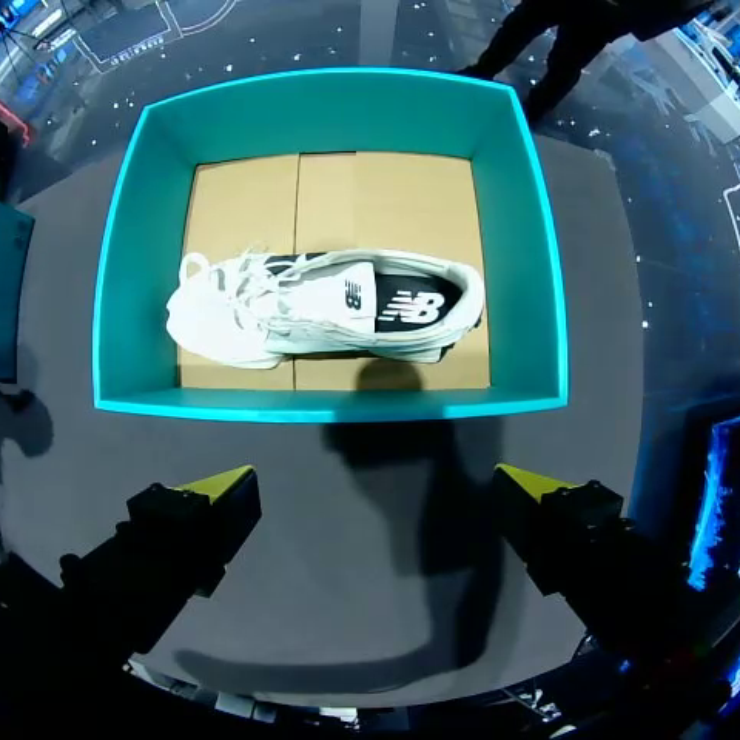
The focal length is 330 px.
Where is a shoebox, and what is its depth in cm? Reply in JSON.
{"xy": [318, 161], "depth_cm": 33.9}
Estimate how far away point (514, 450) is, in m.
0.35
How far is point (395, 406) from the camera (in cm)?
21.9
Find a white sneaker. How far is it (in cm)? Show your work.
Location: (250, 309)
Endpoints: (324, 254), (326, 352)
Size in pixels = √((326 − 324)² + (352 − 254)²) = 98 px
Real size ≈ 7.5 cm
Depth = focal length × real size ÷ size in pixels = 330 × 7.5 ÷ 98 = 25.3 cm
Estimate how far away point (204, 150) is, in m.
0.30
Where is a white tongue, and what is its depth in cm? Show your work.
Location: (335, 293)
Endpoints: (285, 296), (375, 296)
Size in pixels = 375 − 285 = 90 px
Real size ≈ 6.8 cm
Depth = focal length × real size ÷ size in pixels = 330 × 6.8 ÷ 90 = 24.9 cm
